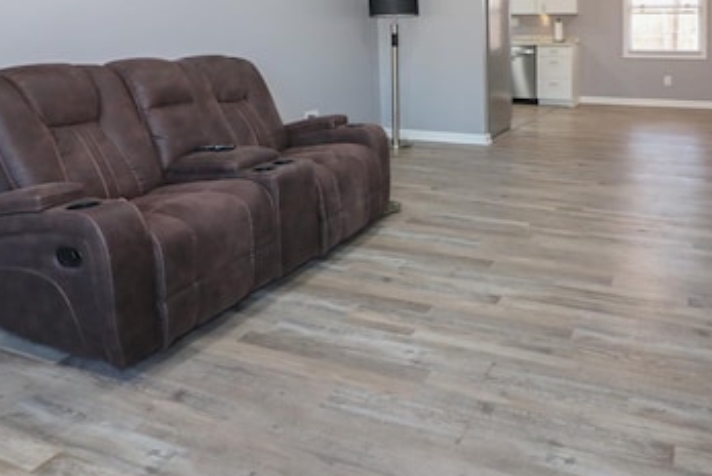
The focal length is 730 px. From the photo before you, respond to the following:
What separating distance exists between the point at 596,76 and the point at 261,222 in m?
7.90

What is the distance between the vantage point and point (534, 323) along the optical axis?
2781 mm

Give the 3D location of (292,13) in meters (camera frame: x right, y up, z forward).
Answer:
(-0.48, 1.74, 5.56)

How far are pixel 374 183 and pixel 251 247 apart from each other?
1.20 metres

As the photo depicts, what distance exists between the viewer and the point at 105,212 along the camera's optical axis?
2.46 m

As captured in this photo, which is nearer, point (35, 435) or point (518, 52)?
point (35, 435)

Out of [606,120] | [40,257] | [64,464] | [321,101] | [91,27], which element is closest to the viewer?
[64,464]

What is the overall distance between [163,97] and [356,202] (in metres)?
1.09

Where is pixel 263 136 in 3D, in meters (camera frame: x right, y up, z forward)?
(-0.51, 0.57, 4.09)

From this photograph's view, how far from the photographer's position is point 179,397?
7.81 feet

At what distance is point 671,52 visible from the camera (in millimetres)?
9174

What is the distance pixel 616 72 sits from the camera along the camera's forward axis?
9.55 m

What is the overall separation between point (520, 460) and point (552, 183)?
3424 millimetres

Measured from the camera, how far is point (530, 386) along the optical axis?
2.32 metres

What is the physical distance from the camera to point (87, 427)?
7.30ft

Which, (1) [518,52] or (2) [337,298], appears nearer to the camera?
(2) [337,298]

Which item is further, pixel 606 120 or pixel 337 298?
pixel 606 120

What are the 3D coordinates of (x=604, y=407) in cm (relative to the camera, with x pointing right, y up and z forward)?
(75, -51, 217)

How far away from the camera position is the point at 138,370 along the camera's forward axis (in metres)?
2.58

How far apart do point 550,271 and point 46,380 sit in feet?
6.92

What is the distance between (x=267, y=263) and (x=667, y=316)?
1645 millimetres

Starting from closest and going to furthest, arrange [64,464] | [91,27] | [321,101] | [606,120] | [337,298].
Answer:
[64,464], [337,298], [91,27], [321,101], [606,120]

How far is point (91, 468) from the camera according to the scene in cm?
201
